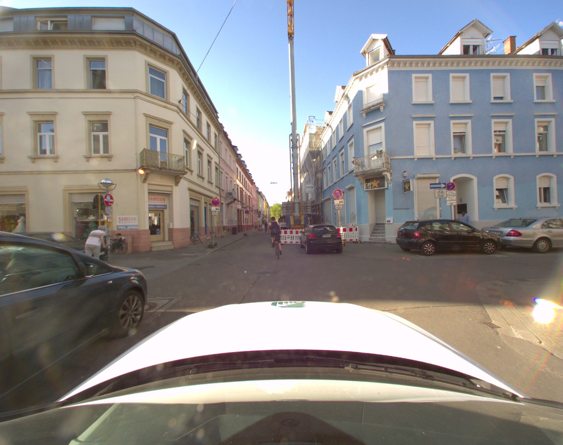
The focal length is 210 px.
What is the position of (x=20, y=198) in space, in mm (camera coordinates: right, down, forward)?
(-15072, -1282, 11979)

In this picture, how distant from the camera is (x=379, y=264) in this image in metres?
6.95

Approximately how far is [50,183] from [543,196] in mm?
29900

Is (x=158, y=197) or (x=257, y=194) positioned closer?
(x=158, y=197)

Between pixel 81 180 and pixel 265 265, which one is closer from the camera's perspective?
pixel 265 265

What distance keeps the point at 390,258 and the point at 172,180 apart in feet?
42.6

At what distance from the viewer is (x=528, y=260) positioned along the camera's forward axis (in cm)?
695

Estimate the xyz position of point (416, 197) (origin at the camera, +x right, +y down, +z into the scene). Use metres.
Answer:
(7.90, -1.42, 12.69)

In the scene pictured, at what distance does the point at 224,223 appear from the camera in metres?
25.2

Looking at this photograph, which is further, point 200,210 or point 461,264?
point 200,210

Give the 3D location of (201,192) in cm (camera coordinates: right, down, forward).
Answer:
(-689, -236, 1726)

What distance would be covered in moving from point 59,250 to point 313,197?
81.5 feet

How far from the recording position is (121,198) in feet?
39.3

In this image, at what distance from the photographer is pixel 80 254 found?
249 centimetres

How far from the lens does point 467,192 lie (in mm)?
13370

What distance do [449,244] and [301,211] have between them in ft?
51.2

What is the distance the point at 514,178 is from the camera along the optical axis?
12920mm

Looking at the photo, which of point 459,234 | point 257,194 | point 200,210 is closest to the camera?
point 459,234

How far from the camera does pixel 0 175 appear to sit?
11.7 meters

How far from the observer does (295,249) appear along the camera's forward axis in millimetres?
12037

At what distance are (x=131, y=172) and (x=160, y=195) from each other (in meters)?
2.05

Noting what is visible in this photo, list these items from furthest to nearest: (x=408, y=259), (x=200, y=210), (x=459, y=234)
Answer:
(x=200, y=210), (x=459, y=234), (x=408, y=259)

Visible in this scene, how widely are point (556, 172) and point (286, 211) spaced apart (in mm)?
19726
